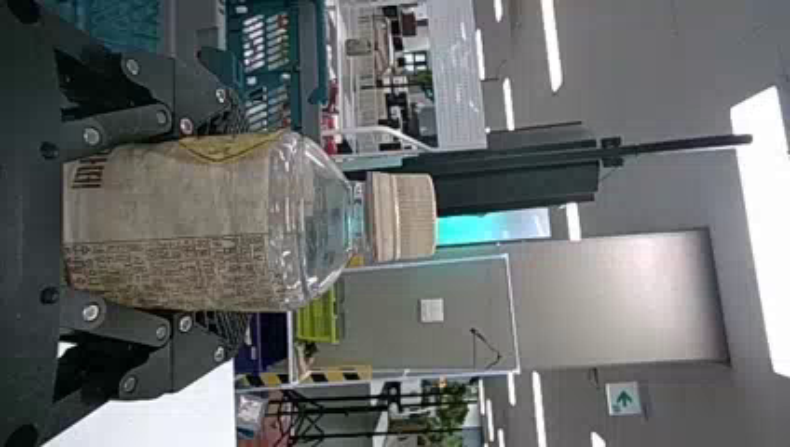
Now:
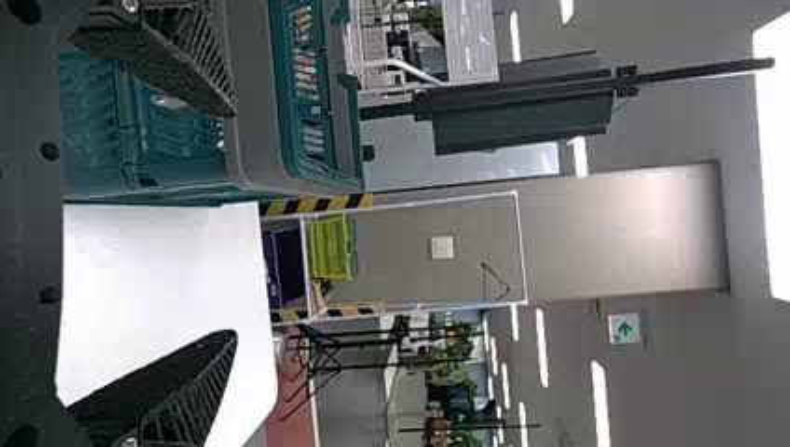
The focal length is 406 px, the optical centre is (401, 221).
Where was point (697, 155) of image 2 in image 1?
[687, 222]
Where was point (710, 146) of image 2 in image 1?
[699, 213]
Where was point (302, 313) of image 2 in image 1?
[284, 377]
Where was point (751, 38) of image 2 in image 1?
[729, 114]
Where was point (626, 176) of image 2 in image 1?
[618, 241]
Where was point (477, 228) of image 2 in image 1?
[468, 291]
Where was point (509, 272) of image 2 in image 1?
[500, 339]
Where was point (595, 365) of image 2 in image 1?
[595, 437]
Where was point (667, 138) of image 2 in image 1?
[657, 204]
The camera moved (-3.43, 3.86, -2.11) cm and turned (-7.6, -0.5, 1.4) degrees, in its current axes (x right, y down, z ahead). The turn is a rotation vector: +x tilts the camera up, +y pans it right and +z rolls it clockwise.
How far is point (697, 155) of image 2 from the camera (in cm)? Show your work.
In image 1: (687, 222)
Lens distortion: small
Corrected for the turn = (687, 222) rotated by (7.6, 0.5, -1.4) degrees = (694, 161)
Parallax in y = 161 - 155 = 6 px, too small to triangulate
Depth by eye ≈ 239.8 cm
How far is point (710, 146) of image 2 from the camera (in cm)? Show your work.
In image 1: (699, 213)
Lens distortion: small
Corrected for the turn = (699, 213) rotated by (7.6, 0.5, -1.4) degrees = (707, 151)
Parallax in y = 151 - 146 = 5 px, too small to triangulate
Depth by eye ≈ 228.1 cm
